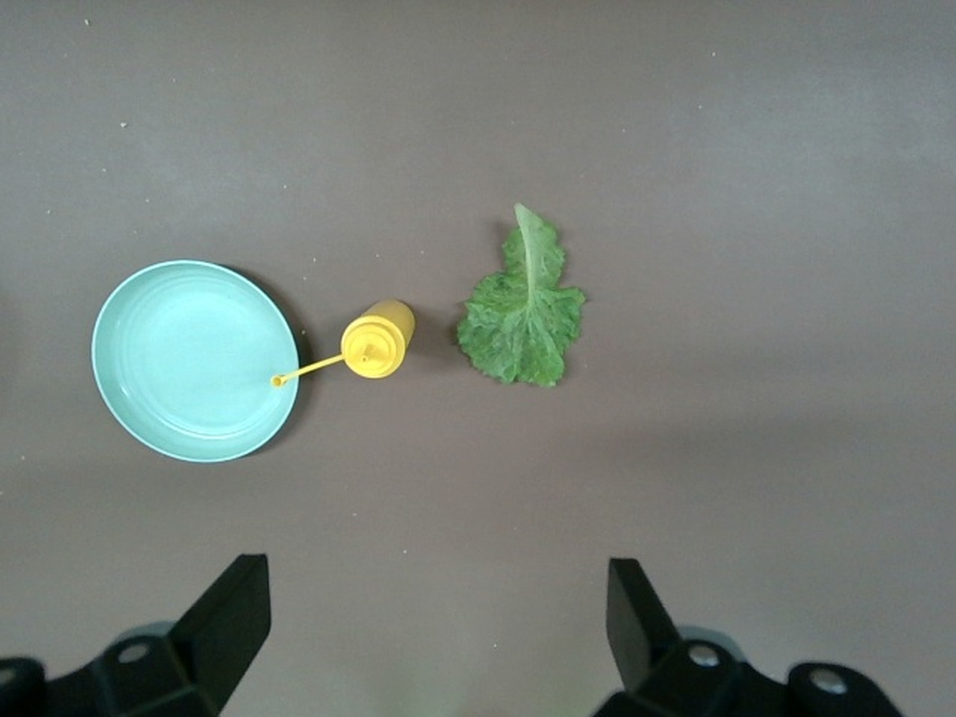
Would the mint-green plate make it through a 9.6cm-wide passage? Format: JSON
=> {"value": false}
If I'm looking through this camera, how far away is the lettuce? Measure in centimeters. Format: JSON
=> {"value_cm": 54.5}
Which is at less depth: the squeeze bottle or the mint-green plate? Format: JSON
=> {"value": "squeeze bottle"}
